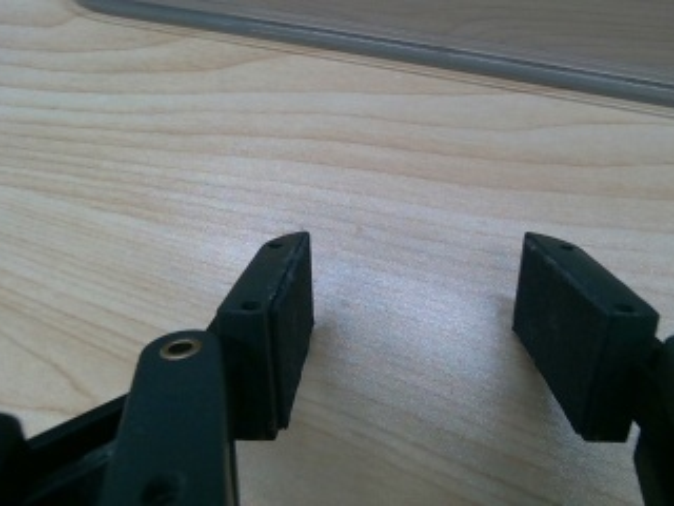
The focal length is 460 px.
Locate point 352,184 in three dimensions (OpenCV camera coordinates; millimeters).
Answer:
(5, -20, 135)

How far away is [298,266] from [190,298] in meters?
0.047

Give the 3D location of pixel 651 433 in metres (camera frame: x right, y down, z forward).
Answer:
(0.045, 0.026, 0.062)

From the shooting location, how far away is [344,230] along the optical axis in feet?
0.419

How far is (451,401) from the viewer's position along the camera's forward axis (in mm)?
101

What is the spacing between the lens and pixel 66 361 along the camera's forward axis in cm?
11.8

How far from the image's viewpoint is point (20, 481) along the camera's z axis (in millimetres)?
56

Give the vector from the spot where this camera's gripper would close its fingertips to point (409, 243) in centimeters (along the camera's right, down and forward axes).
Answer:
(0.1, -0.9, 1.2)

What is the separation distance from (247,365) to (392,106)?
106 mm

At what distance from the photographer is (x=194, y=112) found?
158 millimetres

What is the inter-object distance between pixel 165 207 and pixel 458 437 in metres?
0.102

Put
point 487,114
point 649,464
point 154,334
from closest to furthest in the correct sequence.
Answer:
1. point 649,464
2. point 154,334
3. point 487,114

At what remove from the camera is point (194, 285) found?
12.4 cm

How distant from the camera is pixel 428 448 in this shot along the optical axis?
0.097 m

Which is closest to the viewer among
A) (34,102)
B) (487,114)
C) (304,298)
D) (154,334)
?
(304,298)

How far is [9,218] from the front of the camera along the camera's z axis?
5.65 inches

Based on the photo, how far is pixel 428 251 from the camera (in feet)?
0.398

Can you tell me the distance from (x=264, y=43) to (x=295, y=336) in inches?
5.13

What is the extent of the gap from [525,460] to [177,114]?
0.145 metres

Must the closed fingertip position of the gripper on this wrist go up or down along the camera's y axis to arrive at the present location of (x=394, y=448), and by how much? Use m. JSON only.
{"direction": "down", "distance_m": 0.036}

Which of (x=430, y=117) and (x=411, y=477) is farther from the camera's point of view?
(x=430, y=117)

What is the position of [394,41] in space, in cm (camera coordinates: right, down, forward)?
(2.1, -7.7, 16.5)

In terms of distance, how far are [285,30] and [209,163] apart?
66mm

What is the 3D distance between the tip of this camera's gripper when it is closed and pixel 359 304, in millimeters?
16

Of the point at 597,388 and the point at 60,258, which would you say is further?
the point at 60,258

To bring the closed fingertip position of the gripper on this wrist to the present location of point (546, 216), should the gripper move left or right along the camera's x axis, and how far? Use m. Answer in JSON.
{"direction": "right", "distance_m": 0.039}
